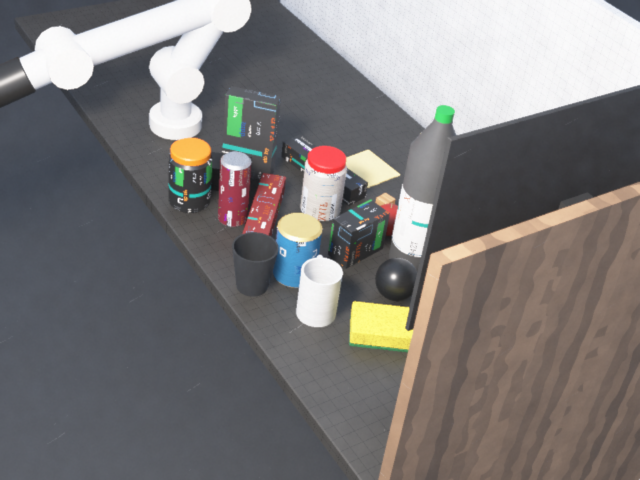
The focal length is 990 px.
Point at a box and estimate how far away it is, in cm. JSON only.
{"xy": [358, 233], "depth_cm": 168.8}
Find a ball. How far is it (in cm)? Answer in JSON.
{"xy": [396, 279], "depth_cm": 162.5}
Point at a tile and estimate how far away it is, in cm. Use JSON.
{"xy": [370, 168], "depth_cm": 196.2}
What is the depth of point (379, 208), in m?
1.730
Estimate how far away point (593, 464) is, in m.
1.661
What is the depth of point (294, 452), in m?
2.345
